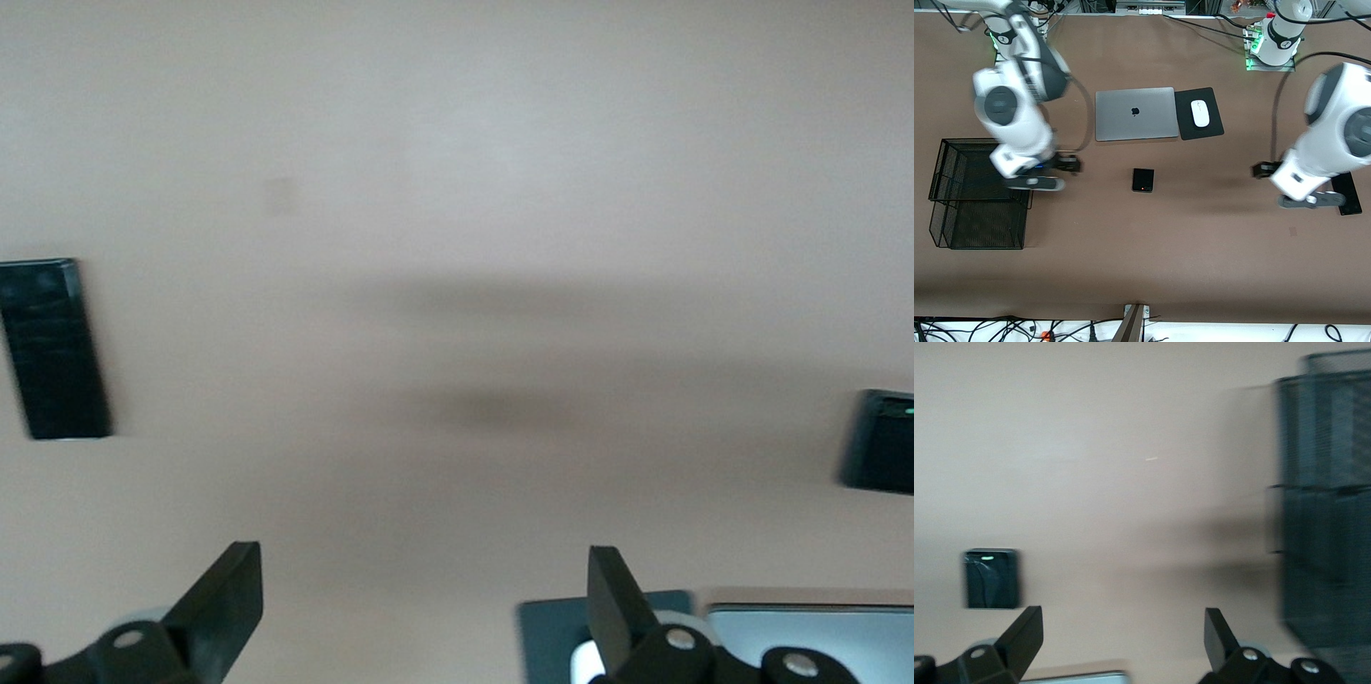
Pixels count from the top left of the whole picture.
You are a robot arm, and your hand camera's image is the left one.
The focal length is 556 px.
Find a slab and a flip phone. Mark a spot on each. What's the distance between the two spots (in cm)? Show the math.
Slab: at (53, 367), depth ≈ 47.1 cm
Flip phone: at (880, 443), depth ≈ 45.3 cm
Offset in the image plane ≈ 69.9 cm
Depth offset = 47.1 − 45.3 = 1.8 cm
Distance = √(offset in the image plane² + depth offset²) = √(69.9² + 1.8²) = 69.9 cm
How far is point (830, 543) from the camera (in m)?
0.478
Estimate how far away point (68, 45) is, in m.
0.413
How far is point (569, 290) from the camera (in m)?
0.438
